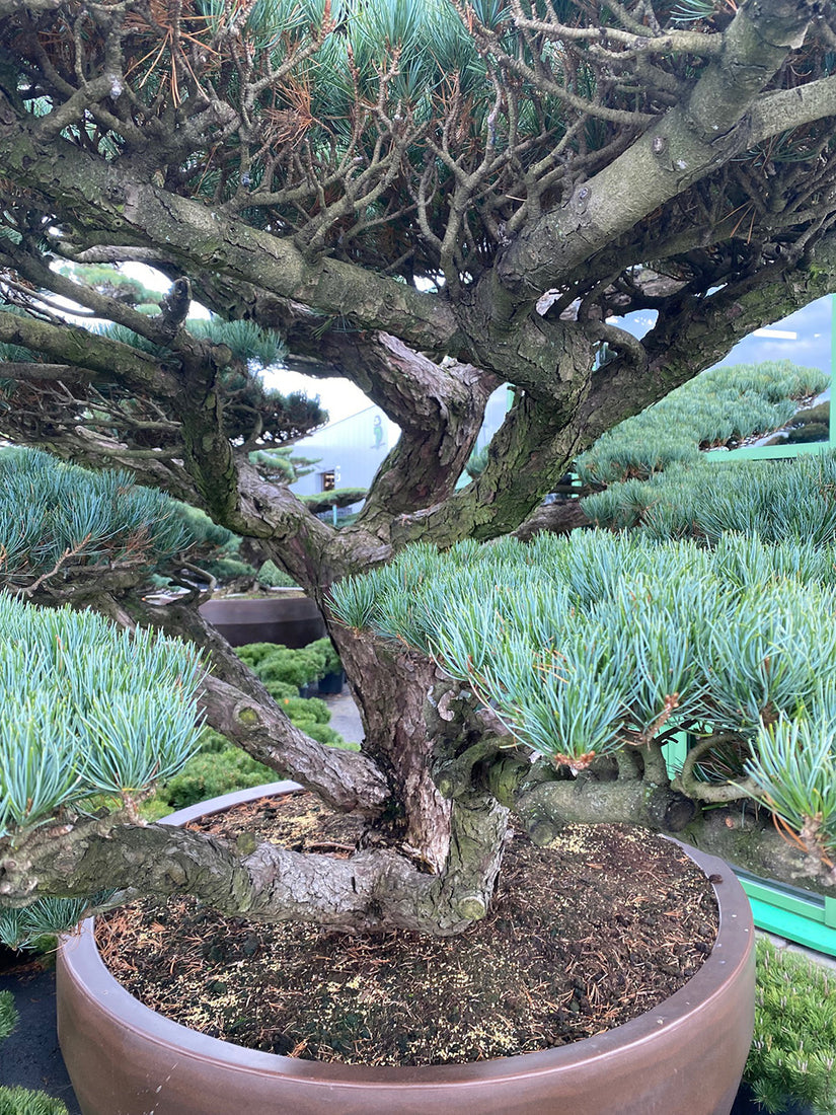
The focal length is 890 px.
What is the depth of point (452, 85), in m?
0.881
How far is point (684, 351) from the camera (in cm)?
114.8
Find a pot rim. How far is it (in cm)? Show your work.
Position in the image: (472, 1070)
Edge pixels: (93, 998), (746, 965)
Apparent size = √((746 − 93)² + (998 − 965)²) = 654 px
Real size ≈ 74.0 cm
Distance from the camera = focal length × real size ÷ apparent size = 890 × 74.0 ÷ 654 = 100.7 cm
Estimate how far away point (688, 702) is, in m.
0.681
